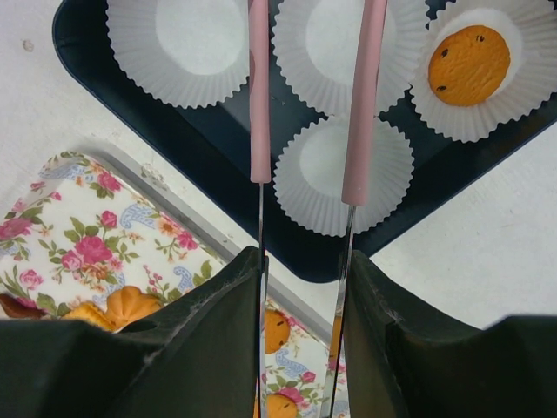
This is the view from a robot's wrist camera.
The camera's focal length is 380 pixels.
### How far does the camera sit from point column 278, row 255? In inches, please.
Somewhere near 8.2 in.

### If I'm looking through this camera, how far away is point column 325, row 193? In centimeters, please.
It's about 24.5 cm away.

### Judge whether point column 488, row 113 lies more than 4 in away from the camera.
yes

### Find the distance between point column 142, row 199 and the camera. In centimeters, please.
The depth is 24.8 cm.

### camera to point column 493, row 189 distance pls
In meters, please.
Around 0.236 m.

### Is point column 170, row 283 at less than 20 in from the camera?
yes

